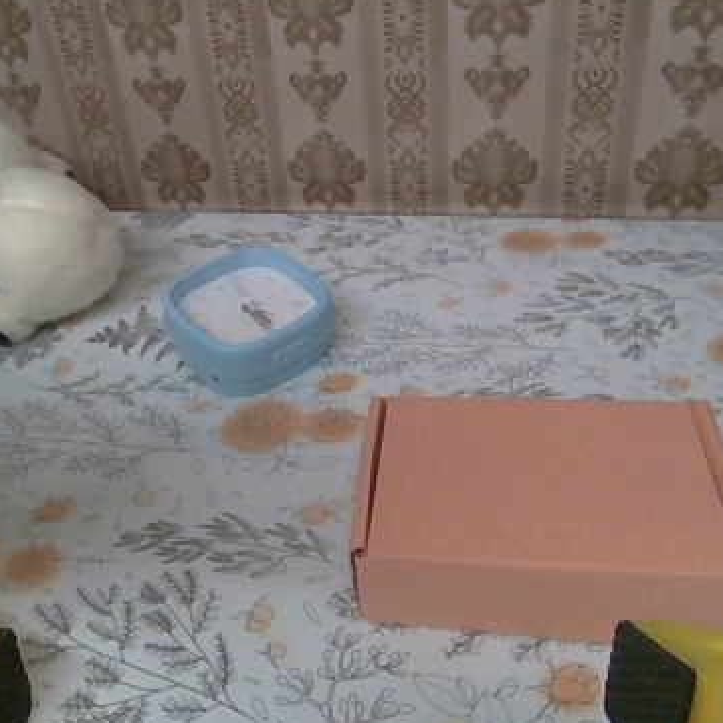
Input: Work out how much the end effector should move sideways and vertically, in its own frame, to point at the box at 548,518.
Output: Right 9.6 centimetres, down 11.9 centimetres.
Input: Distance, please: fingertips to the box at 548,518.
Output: 24.3 centimetres.
